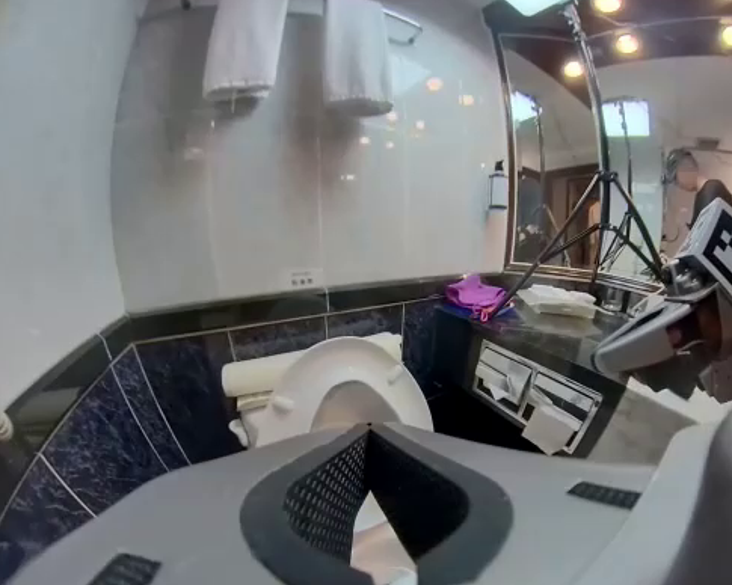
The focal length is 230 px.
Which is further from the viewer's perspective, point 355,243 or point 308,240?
point 355,243

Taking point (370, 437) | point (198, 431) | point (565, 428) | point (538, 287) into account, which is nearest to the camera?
point (370, 437)

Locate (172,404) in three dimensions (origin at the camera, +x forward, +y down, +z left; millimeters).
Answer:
(429, 273, 486)

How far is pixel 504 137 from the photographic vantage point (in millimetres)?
703

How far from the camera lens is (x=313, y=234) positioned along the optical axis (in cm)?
50.6

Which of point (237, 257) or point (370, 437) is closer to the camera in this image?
point (370, 437)

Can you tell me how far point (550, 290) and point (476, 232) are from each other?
327mm

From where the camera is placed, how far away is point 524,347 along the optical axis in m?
0.446

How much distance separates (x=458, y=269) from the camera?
719 millimetres

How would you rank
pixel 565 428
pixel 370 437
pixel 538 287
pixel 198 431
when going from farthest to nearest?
pixel 538 287
pixel 198 431
pixel 565 428
pixel 370 437

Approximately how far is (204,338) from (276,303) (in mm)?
186

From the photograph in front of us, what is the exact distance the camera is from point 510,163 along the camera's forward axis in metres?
0.738

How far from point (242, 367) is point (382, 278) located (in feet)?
1.328

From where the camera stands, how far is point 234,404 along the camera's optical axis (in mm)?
498

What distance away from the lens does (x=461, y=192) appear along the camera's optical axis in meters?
0.660

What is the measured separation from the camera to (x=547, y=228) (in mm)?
883

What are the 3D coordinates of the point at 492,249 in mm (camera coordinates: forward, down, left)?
(776, -164, -466)

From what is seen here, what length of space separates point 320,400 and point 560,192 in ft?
4.144

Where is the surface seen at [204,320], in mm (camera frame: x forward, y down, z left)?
(438, 57, 354)

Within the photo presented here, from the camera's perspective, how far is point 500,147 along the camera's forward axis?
2.297 ft

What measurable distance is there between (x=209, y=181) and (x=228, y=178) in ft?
0.134

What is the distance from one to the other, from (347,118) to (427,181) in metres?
0.271

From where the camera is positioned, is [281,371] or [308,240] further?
[308,240]
